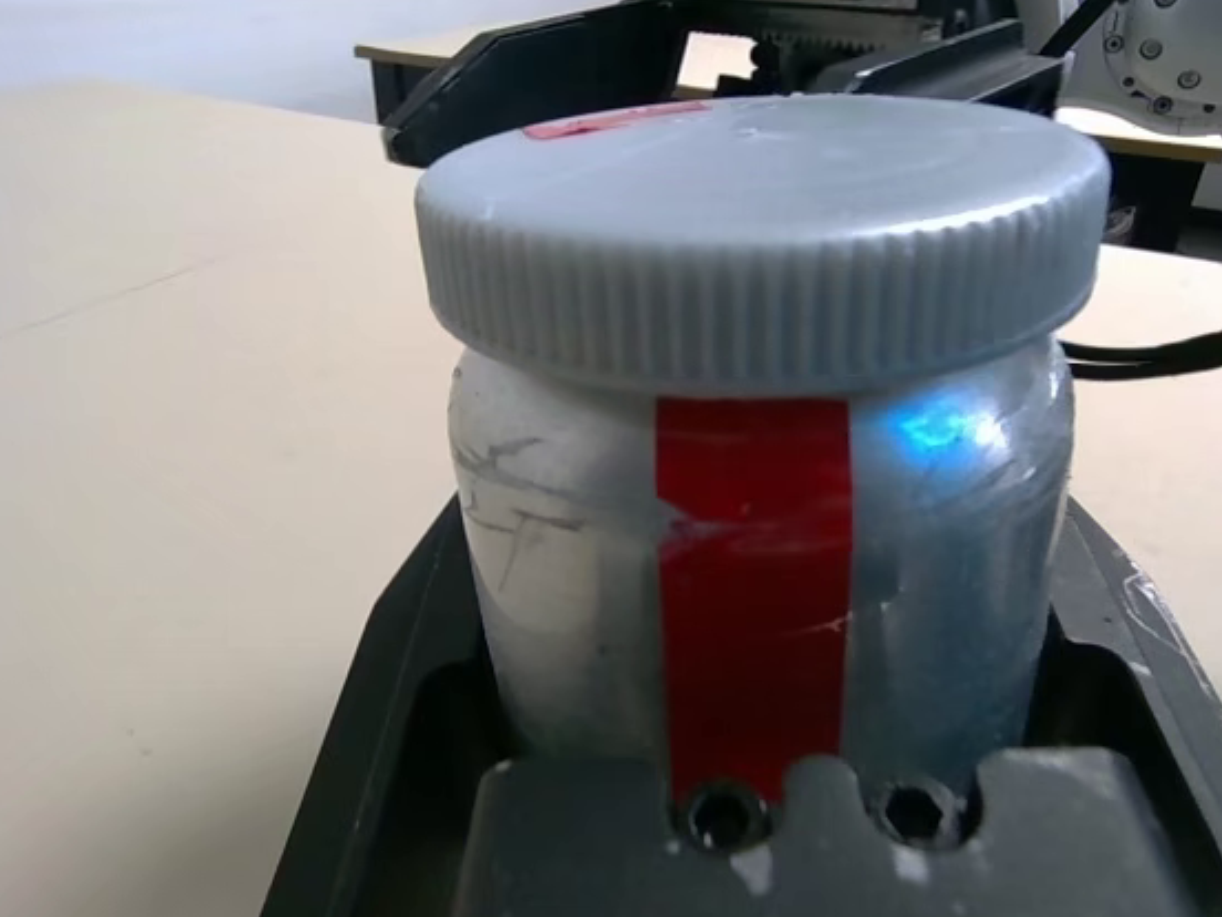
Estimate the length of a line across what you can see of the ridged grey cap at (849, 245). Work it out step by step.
True size ≈ 5.2 cm
Edges: (421, 245), (1096, 245)
Size in pixels = 1096 − 421 = 675 px
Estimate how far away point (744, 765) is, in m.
0.070
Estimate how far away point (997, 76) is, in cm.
15.3
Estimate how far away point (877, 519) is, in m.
0.063
